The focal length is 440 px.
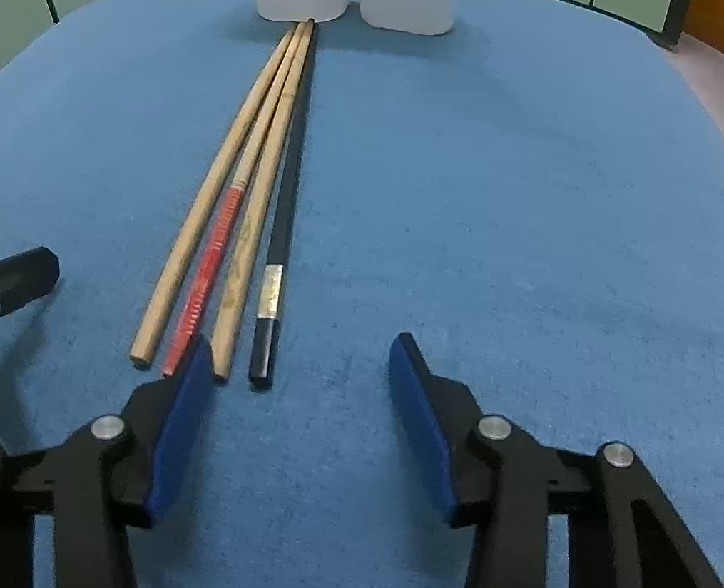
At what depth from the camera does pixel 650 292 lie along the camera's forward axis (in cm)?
14.6

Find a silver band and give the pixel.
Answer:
(276, 285)

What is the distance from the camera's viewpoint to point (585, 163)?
183 mm

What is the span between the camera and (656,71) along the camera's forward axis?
250 millimetres

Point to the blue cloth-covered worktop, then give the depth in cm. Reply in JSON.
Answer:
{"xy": [551, 214], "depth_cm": 16.4}

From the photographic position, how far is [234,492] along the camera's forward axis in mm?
108

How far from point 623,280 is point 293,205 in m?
0.131

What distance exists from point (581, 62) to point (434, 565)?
29.4 cm

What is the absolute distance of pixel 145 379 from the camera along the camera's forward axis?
0.123m

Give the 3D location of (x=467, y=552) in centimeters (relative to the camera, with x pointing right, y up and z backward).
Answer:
(3.0, -7.0, -10.1)

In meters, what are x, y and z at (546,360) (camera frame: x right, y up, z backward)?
(0.060, -0.023, -0.132)

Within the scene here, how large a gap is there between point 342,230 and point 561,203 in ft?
0.307

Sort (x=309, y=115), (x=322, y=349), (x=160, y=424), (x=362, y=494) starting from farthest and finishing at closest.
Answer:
(x=309, y=115), (x=322, y=349), (x=362, y=494), (x=160, y=424)

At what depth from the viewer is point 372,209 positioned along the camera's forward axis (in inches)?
6.40

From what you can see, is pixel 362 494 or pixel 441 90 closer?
pixel 362 494

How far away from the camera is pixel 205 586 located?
0.093 metres

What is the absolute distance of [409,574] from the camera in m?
0.098

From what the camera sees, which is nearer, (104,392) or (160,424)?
(160,424)
